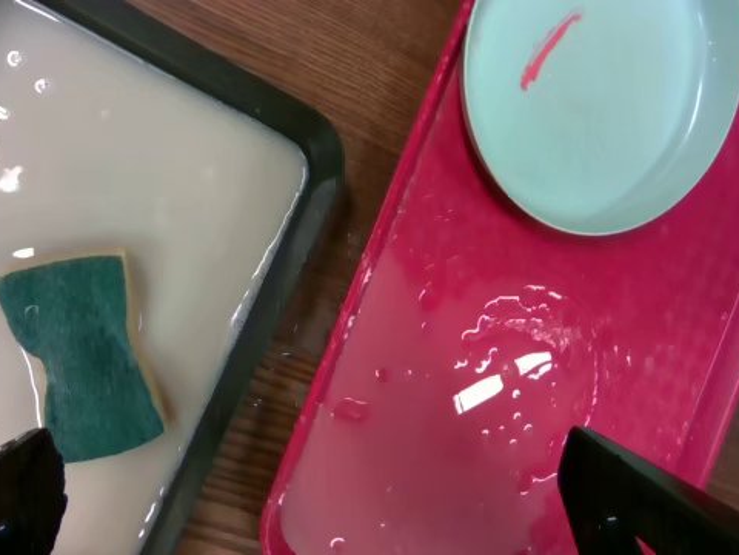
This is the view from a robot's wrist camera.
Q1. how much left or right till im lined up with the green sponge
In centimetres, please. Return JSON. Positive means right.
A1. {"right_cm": -10.6}

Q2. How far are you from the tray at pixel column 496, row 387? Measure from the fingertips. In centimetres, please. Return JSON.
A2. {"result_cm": 24.2}

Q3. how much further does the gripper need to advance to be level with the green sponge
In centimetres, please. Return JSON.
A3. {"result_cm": 12.2}

